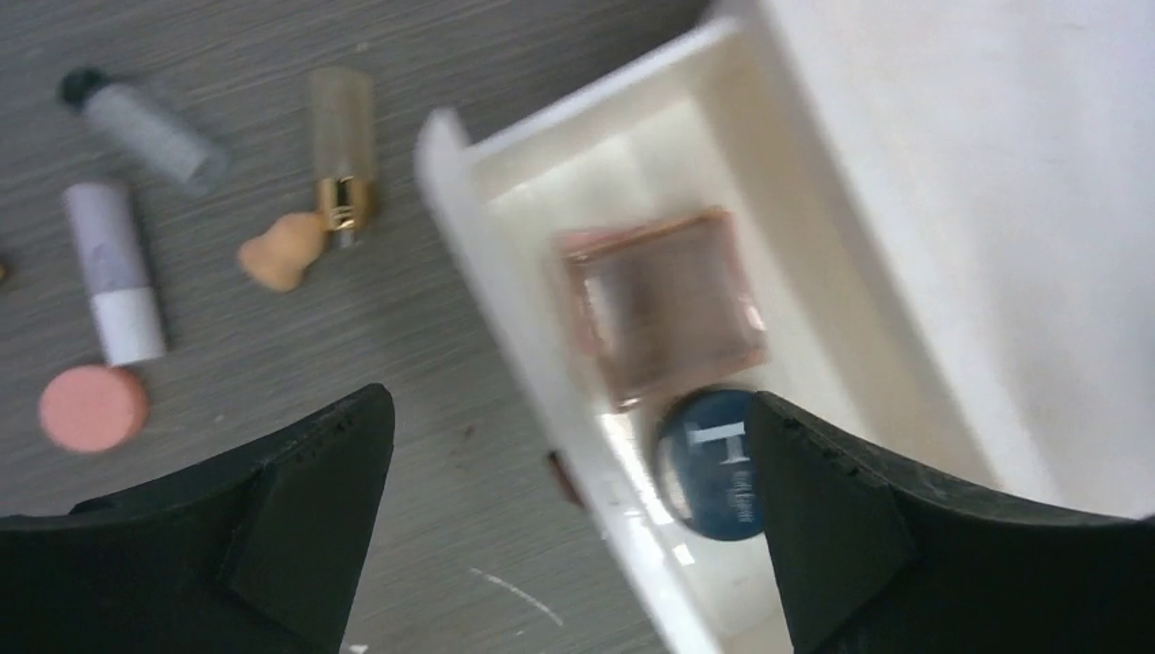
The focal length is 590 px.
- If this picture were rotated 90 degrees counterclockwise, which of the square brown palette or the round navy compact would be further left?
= the square brown palette
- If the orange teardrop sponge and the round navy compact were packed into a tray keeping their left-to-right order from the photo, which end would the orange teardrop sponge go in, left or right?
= left
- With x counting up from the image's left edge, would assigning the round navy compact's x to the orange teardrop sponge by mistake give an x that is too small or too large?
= too large
